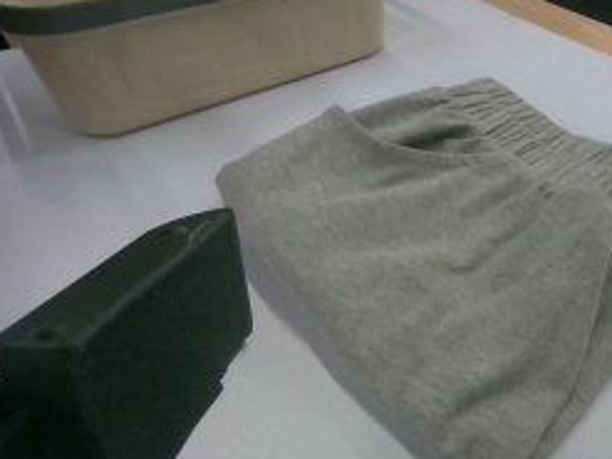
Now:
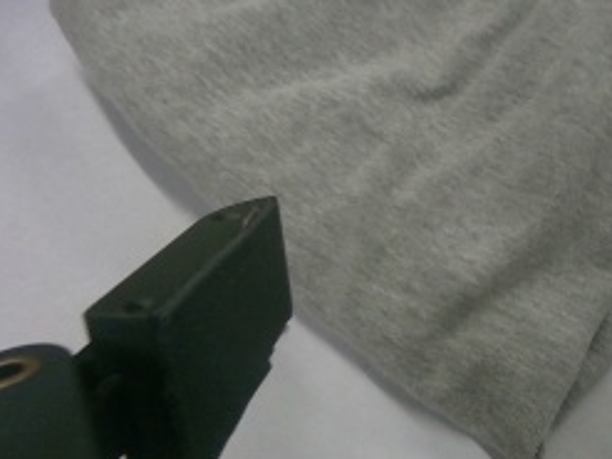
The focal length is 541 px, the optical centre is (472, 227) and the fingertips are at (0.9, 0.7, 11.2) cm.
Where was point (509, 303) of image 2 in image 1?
[496, 402]
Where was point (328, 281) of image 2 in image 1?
[386, 376]
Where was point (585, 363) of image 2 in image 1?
[539, 445]
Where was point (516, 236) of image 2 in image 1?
[504, 361]
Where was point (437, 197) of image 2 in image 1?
[458, 333]
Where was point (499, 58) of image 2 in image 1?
[504, 253]
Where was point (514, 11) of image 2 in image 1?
[515, 227]
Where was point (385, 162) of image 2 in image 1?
[428, 307]
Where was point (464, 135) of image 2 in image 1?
[478, 297]
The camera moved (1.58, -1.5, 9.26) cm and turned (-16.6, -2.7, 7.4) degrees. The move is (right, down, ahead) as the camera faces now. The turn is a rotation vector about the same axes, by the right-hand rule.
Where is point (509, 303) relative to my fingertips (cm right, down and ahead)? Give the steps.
Match in image 1: (496, 402)
Lens distortion: small
With the camera's turn undone = (496, 402) rotated by (16.6, 2.7, -7.4) degrees = (531, 234)
Parallax in y = 234 - 303 = -69 px
Pixels from centre = 234 - 227 = 7 px
Depth = (focal length * move down - pixels from centre * move ahead) / parallax = (541 * (-1.5) - 7 * 9.26) / (-69) = (-811.5 - 64.82) / (-69) = -876.32 / (-69) = 12.7 cm
Right of the camera = (x - centre x) * depth / focal length = (509 - 472) * 12.7 / 541 = 0.9 cm
Down from the camera = (y - centre y) * depth / focal length = (303 - 227) * 12.7 / 541 = 1.8 cm
Offset = (right, down, depth) - fingertips = (0.9, 1.8, 12.7) - (0.9, 0.7, 11.2) = (0.0, 1.1, 1.5) cm
Between the fingers? maybe
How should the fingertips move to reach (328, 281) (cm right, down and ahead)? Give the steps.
Match in image 1: (386, 376)
Lens distortion: small
With the camera's turn undone = (386, 376) rotated by (16.6, 2.7, -7.4) degrees = (424, 223)
Parallax in x = 424 - 328 = 96 px
Pixels from centre = 424 - 472 = -48 px
Depth = (focal length * move right - pixels from centre * move ahead) / parallax = (541 * 1.58 - (-48) * 9.26) / 96 = (854.78 - (-444.48)) / 96 = 1299.26 / 96 = 13.5 cm
Right of the camera = (x - centre x) * depth / focal length = (328 - 472) * 13.5 / 541 = -3.6 cm
Down from the camera = (y - centre y) * depth / focal length = (281 - 227) * 13.5 / 541 = 1.3 cm
Offset = (right, down, depth) - fingertips = (-3.6, 1.3, 13.5) - (0.9, 0.7, 11.2) = (-4.5, 0.6, 2.3) cm
Between the fingers? no
